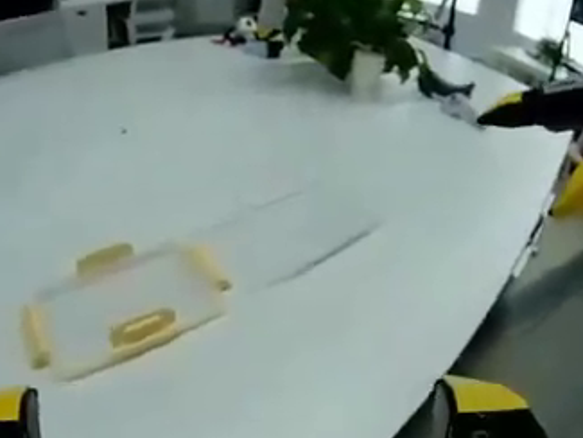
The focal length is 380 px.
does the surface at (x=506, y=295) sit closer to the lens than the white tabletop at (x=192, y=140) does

yes

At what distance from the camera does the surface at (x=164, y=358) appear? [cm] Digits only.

29.8

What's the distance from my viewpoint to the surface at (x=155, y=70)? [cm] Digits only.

87.1

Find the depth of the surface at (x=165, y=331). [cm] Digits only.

30.5

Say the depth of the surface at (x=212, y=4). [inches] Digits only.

106.1

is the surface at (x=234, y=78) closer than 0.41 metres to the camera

no

